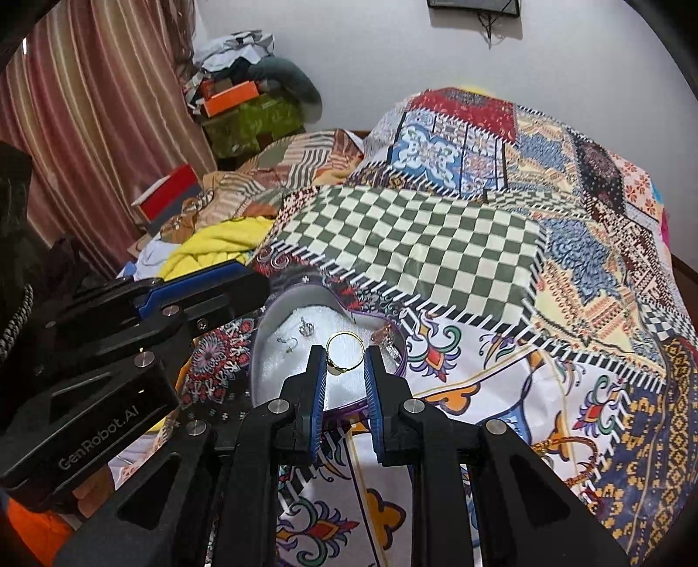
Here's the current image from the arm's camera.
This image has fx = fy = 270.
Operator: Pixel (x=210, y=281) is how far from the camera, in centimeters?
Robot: It's roughly 11.0cm from the lens.
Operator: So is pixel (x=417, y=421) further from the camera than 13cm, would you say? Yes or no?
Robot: no
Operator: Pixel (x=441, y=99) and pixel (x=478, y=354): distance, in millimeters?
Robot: Around 559mm.
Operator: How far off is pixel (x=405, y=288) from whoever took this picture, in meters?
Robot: It's roughly 0.213m from the lens.
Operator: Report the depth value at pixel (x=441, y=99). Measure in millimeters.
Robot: The depth is 454mm.
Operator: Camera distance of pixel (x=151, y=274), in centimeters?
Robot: Its depth is about 56.4cm.
